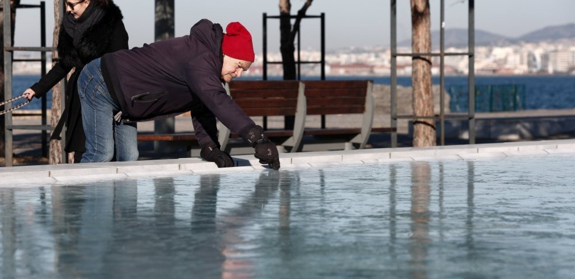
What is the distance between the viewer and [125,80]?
716 centimetres

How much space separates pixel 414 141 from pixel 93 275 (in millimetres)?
10607

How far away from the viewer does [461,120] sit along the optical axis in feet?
65.1

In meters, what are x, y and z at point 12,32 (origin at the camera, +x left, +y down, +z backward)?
(3.98, -1.54, -15.70)

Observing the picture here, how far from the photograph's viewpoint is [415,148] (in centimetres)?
1005

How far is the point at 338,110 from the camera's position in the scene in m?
13.6

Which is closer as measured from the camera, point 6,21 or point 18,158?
point 6,21

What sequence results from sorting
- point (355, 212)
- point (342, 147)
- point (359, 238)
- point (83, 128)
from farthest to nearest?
point (342, 147) > point (83, 128) > point (355, 212) > point (359, 238)

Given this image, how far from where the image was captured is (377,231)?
213 inches

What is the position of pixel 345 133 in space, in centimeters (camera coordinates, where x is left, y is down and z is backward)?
(-73, -8, -1373)

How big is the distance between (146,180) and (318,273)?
376cm

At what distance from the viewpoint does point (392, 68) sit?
42.9 ft

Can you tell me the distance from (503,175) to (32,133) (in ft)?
49.5

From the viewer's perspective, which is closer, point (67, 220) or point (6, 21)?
point (67, 220)

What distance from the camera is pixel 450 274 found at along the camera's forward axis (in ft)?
13.9

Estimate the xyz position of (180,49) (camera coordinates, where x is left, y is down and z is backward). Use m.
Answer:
(0.70, -0.58, -7.05)

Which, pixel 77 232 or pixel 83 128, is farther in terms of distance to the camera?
pixel 83 128

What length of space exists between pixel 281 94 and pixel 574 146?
3.65 metres

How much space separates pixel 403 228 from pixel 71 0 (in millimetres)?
3115

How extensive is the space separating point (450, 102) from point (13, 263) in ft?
122

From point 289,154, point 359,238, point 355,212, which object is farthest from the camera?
point 289,154

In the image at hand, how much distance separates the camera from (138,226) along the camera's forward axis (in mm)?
5547

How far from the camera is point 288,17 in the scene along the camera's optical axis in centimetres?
1739
